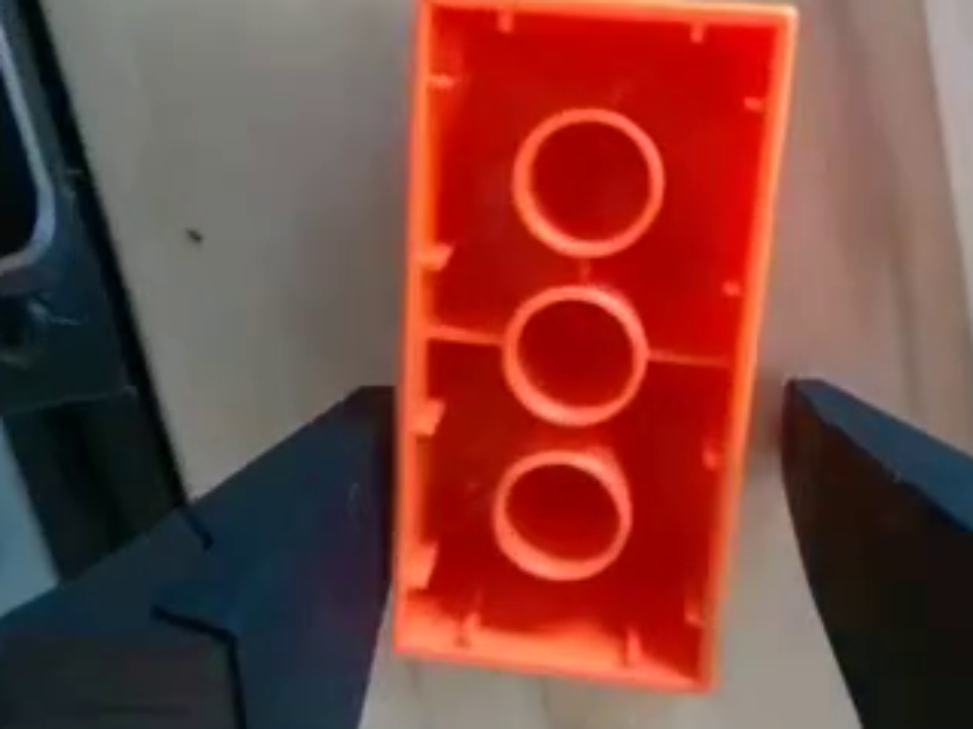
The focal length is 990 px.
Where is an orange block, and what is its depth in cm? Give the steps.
Pixel: (600, 101)
Edge pixels: (406, 326), (755, 349)
Apparent size = √((755 − 406)² + (349 − 326)²) = 350 px
Actual size ≈ 3.2 cm
Distance from the camera = focal length × actual size ÷ apparent size = 990 × 3.2 ÷ 350 = 9.1 cm
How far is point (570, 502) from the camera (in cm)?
9.7
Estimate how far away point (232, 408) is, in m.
0.115
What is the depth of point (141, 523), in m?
0.120
